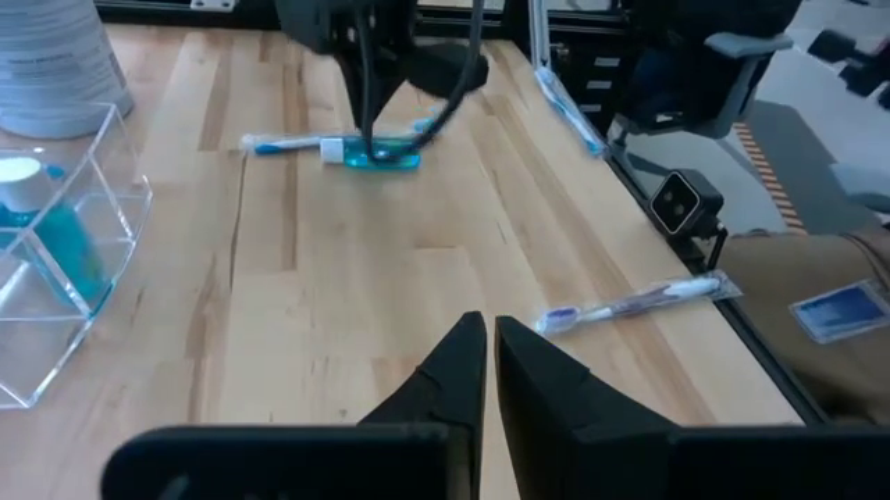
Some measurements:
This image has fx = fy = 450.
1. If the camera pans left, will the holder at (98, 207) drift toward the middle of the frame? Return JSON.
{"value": "yes"}
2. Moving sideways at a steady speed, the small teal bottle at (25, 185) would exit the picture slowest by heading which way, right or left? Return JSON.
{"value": "right"}
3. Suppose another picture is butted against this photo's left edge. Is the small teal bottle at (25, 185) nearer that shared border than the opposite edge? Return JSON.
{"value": "yes"}
